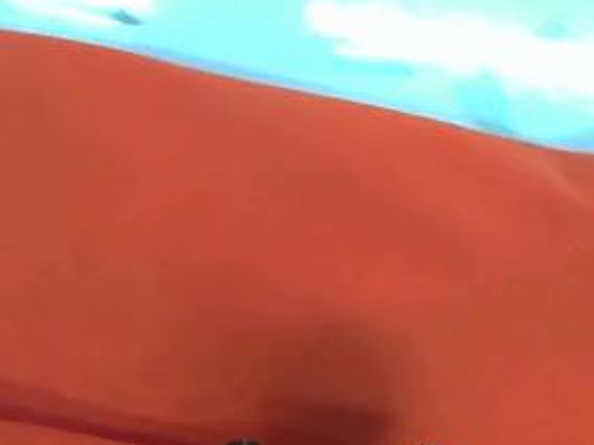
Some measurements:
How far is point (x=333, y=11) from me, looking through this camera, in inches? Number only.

6.2

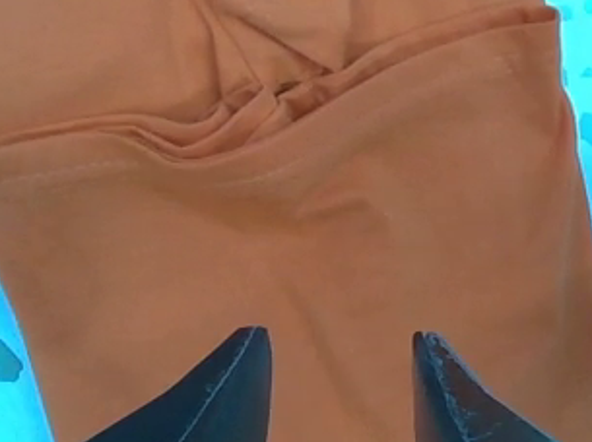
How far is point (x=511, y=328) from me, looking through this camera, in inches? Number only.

10.9

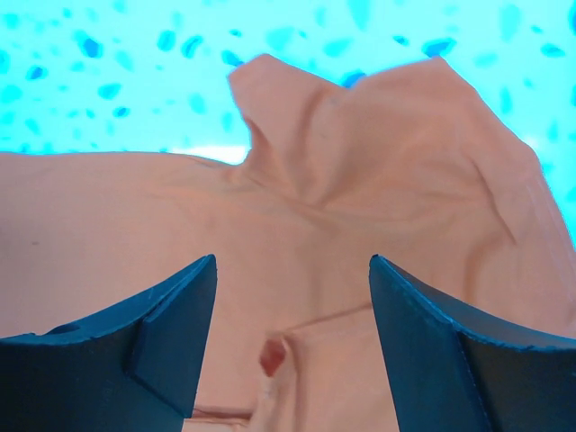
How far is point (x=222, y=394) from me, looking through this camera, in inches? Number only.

11.9

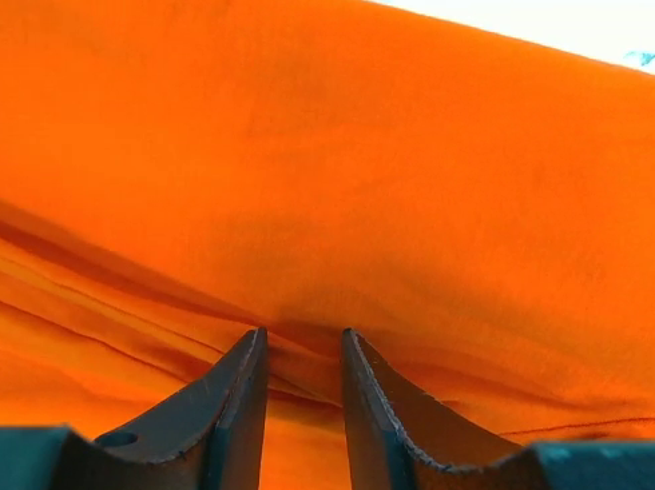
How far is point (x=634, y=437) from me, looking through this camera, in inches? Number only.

5.3

